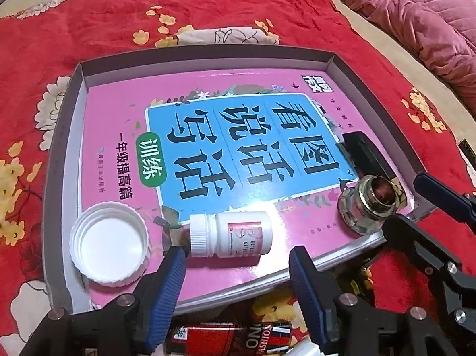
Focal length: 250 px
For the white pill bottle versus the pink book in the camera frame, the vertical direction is down.
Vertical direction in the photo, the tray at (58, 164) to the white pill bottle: down.
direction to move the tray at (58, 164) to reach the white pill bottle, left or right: right
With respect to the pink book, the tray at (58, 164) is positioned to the left in the frame.
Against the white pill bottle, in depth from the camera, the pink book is farther.
